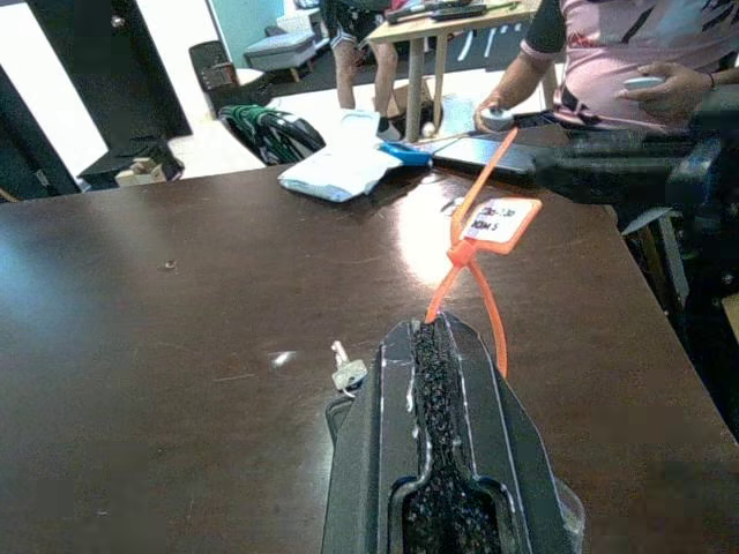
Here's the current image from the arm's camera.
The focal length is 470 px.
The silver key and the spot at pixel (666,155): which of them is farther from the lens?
The silver key

